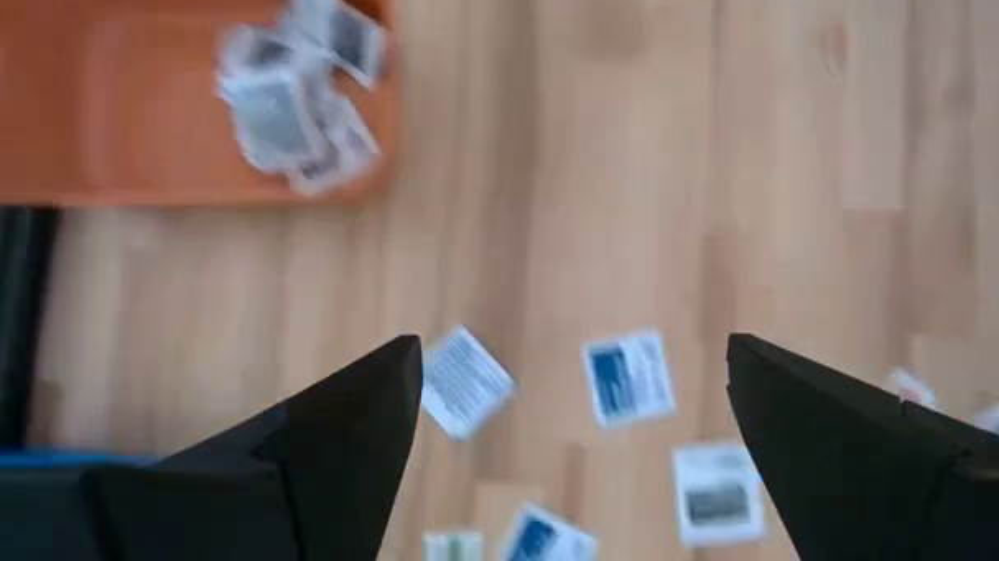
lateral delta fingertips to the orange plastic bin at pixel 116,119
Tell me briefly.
Close to 25.3 cm to the left.

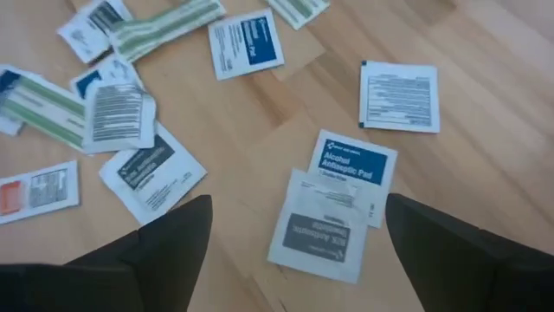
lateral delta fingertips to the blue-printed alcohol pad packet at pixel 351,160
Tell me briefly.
Close to 3.7 cm to the right.

